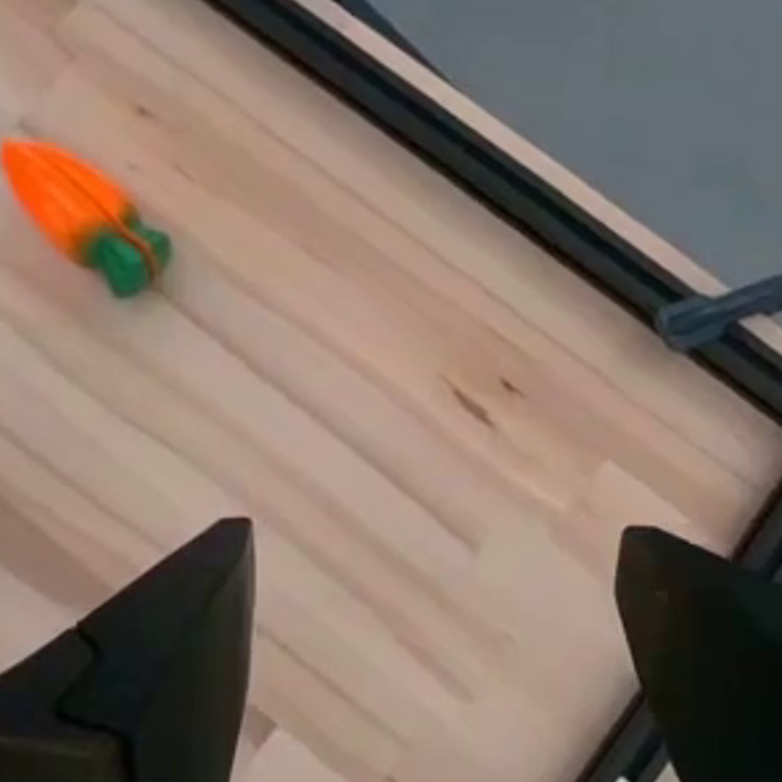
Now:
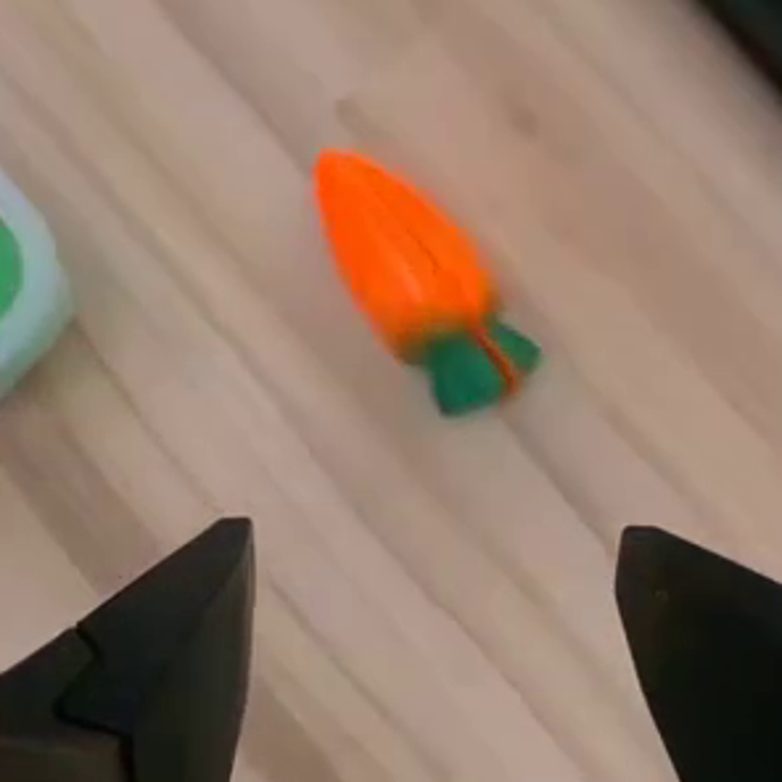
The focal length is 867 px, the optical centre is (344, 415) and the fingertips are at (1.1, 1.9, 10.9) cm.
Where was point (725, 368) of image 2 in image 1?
[307, 240]
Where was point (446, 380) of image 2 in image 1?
[113, 274]
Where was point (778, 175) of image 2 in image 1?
[324, 126]
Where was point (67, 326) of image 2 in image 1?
out of view
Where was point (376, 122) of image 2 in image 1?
[46, 129]
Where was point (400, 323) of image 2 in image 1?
[71, 236]
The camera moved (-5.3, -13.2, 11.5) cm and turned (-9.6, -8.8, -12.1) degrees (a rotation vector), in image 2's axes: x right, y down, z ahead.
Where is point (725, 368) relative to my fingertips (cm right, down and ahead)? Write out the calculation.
Same point in image 1: (307, 240)
Lens distortion: small
Without the rotation = (307, 240) rotated by (9.6, 8.8, 12.1) degrees = (497, 91)
Disparity in y = 91 - 368 = -277 px
Pixels from centre = 91 - 415 = -324 px
Depth = (focal length × move down - pixels from centre × move ahead) / disparity = (867 × (-13.2) - (-324) × 11.5) / (-277) = (-11444.4 - (-3726)) / (-277) = -7718.4 / (-277) = 27.9 cm
Right of the camera = (x - centre x) × depth / focal length = (725 - 344) × 27.9 / 867 = 12.3 cm
Down from the camera = (y - centre y) × depth / focal length = (368 - 415) × 27.9 / 867 = -1.5 cm
From the fingertips = (right, down, depth) - fingertips = (12.3, -1.5, 27.9) - (1.1, 1.9, 10.9) = (11.2, -3.4, 17.0) cm
Between the fingers? no
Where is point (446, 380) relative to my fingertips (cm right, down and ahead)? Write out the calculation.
Same point in image 1: (113, 274)
Lens distortion: small
Without the rotation = (113, 274) rotated by (9.6, 8.8, 12.1) degrees = (294, 93)
Disparity in y = 93 - 380 = -287 px
Pixels from centre = 93 - 415 = -322 px
Depth = (focal length × move down - pixels from centre × move ahead) / disparity = (867 × (-13.2) - (-322) × 11.5) / (-287) = (-11444.4 - (-3703)) / (-287) = -7741.4 / (-287) = 27.0 cm
Right of the camera = (x - centre x) × depth / focal length = (446 - 344) × 27.0 / 867 = 3.2 cm
Down from the camera = (y - centre y) × depth / focal length = (380 - 415) × 27.0 / 867 = -1.1 cm
From the fingertips = (right, down, depth) - fingertips = (3.2, -1.1, 27.0) - (1.1, 1.9, 10.9) = (2.1, -3.0, 16.1) cm
Between the fingers? no
